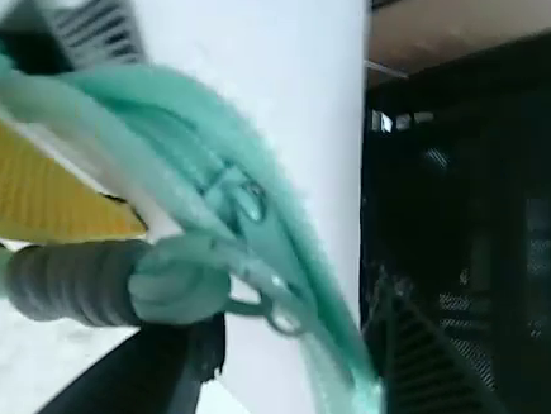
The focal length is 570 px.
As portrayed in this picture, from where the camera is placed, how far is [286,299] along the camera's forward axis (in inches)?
4.54

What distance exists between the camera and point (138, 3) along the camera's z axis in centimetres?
37.0

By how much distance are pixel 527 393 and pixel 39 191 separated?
51.6 centimetres

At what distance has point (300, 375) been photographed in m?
0.467

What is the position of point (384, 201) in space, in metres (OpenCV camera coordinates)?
(0.141, -0.006, 0.740)

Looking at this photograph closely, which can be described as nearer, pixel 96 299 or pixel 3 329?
pixel 96 299

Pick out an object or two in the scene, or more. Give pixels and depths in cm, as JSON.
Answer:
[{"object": "slider", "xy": [251, 204], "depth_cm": 11.5}]

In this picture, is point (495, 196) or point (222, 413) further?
point (495, 196)

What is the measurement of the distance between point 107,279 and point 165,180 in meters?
0.023

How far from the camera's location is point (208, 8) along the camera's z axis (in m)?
0.416

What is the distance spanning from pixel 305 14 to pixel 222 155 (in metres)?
0.423

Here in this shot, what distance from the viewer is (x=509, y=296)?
55.6cm

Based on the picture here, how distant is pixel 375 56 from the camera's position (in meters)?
1.326

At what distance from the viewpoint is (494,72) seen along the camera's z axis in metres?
1.479

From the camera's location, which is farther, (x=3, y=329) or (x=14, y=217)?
(x=3, y=329)

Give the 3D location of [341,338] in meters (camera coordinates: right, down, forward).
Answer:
(0.014, 0.028, 0.119)

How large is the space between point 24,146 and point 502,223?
0.534 meters

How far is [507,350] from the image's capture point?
55.1 cm
